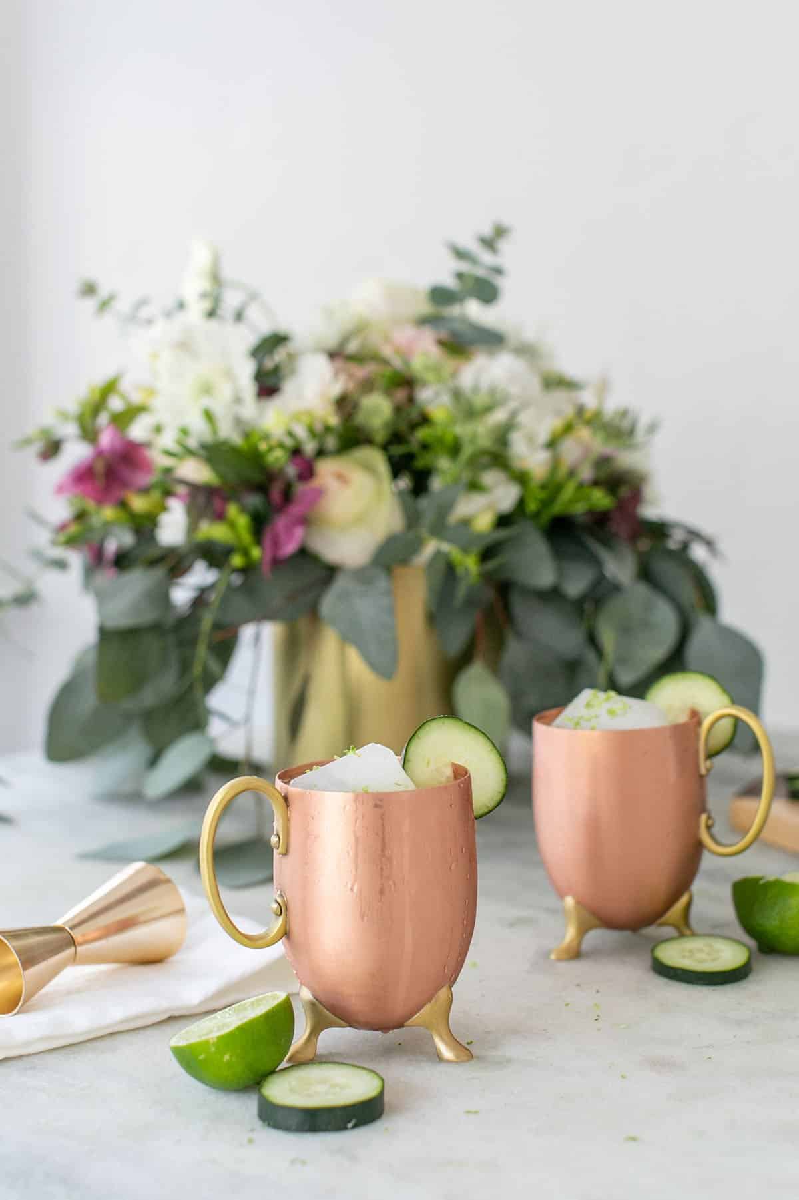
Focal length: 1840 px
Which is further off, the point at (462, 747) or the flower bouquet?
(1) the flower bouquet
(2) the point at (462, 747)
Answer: 1
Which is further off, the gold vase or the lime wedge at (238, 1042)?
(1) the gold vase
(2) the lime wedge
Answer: 1
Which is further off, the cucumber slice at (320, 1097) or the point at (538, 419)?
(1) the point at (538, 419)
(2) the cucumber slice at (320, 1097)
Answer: 1
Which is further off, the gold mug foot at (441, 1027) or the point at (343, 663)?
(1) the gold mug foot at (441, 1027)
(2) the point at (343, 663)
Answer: 2
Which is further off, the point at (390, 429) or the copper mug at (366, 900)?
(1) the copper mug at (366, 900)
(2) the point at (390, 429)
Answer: 2
